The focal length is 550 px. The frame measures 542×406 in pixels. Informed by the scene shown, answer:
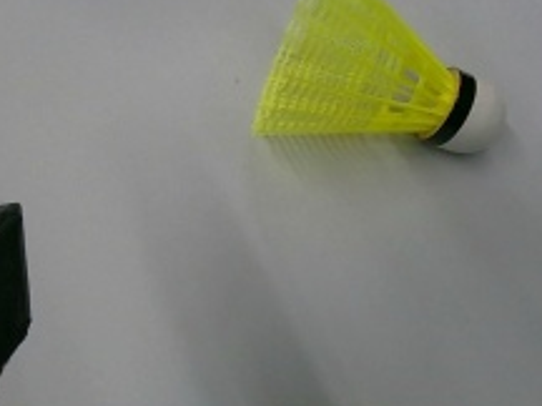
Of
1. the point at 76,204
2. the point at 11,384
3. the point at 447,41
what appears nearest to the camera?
the point at 11,384

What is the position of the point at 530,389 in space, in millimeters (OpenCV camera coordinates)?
(76, 55, 167)

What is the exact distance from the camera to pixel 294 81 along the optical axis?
161mm

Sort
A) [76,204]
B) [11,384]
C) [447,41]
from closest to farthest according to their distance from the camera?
[11,384] < [76,204] < [447,41]

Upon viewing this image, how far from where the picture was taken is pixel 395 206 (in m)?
0.189

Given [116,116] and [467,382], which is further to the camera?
[116,116]

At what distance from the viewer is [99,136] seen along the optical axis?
0.198 metres

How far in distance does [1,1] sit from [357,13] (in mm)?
158

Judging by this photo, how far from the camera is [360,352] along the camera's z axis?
0.170 meters

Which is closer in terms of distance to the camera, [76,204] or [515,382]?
[515,382]

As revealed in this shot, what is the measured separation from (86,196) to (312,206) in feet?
0.260

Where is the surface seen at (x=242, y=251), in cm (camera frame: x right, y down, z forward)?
(-1.0, 1.6, 18.2)

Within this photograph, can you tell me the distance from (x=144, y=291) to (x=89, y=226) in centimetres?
3.1

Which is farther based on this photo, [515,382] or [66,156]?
[66,156]

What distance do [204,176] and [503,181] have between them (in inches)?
4.11

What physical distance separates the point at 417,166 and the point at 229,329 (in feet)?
0.285

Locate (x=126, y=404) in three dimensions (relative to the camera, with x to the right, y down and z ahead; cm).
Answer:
(-4.3, 6.1, 16.3)

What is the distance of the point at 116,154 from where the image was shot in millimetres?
196

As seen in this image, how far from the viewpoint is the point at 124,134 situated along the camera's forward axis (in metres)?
0.199

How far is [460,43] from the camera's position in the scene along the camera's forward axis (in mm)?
219

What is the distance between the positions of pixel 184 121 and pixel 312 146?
48 mm

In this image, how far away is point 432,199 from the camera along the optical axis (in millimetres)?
191

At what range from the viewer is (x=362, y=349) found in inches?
6.70
